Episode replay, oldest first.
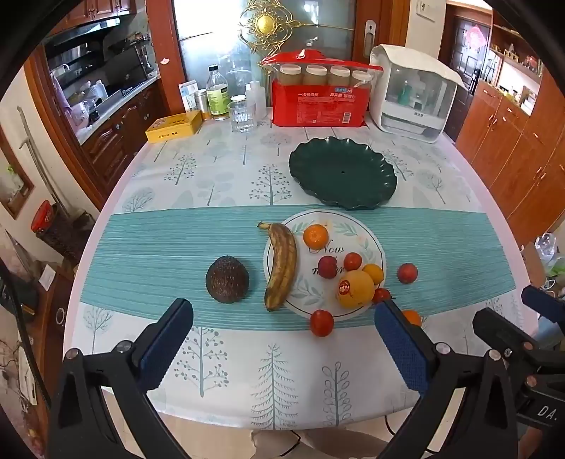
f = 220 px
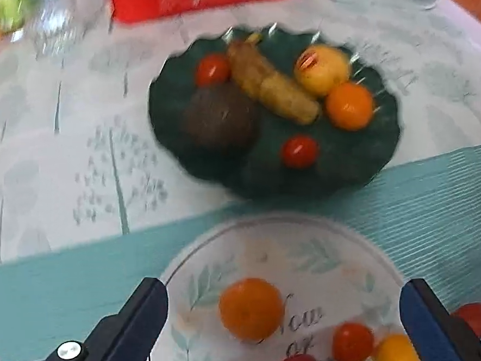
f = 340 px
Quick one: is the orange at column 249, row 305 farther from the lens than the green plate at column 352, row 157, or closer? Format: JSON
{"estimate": "closer"}

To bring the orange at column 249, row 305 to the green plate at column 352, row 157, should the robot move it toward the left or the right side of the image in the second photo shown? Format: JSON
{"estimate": "right"}

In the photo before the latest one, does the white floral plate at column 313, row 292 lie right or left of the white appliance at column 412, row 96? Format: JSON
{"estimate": "left"}

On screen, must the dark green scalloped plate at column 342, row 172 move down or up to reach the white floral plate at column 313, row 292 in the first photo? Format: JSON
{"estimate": "down"}

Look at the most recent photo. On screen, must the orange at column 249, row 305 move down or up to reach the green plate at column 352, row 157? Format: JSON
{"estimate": "up"}

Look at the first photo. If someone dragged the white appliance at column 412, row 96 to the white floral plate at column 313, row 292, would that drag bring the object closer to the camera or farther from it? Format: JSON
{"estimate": "closer"}

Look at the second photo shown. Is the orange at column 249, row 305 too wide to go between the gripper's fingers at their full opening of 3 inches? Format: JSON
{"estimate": false}

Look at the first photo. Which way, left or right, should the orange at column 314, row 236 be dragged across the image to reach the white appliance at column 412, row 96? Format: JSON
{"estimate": "right"}

